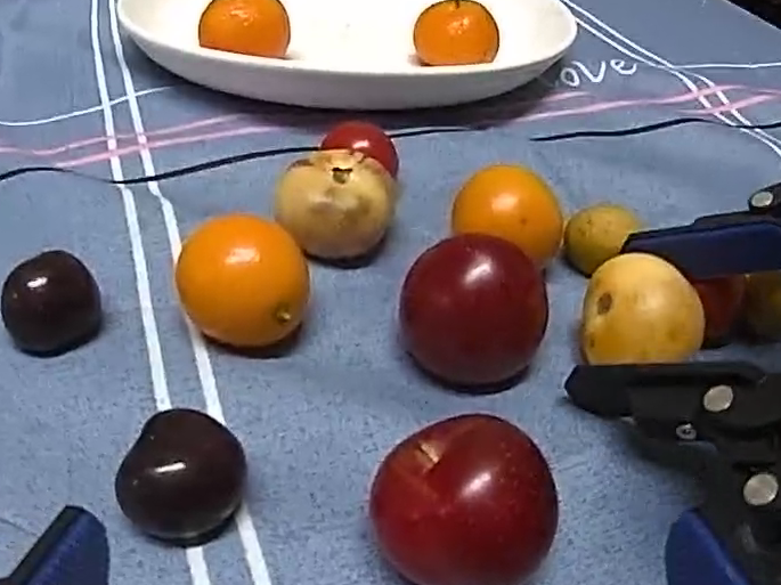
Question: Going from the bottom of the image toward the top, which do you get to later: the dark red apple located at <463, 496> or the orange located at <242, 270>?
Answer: the orange

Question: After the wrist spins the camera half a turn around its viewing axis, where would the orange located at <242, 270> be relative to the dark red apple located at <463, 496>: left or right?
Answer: right

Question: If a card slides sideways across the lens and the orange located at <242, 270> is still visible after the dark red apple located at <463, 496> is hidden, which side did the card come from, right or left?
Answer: right

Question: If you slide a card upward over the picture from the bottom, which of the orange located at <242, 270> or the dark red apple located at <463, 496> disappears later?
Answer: the orange

